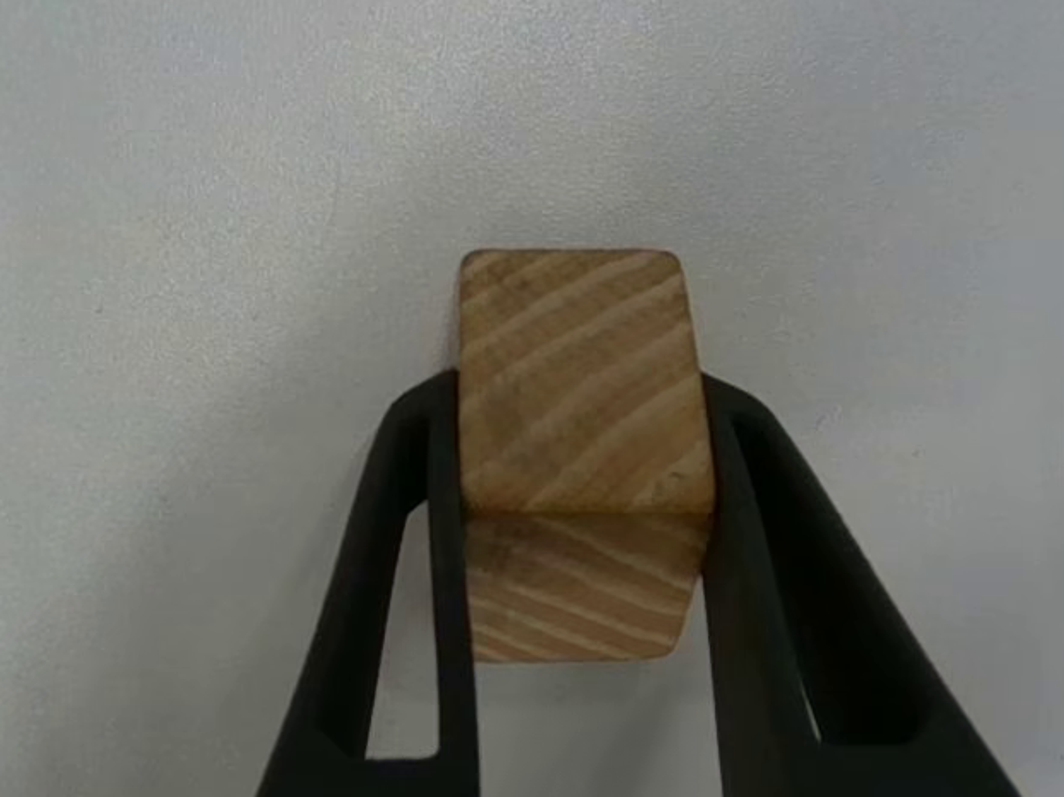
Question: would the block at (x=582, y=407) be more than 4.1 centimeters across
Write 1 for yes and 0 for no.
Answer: 0

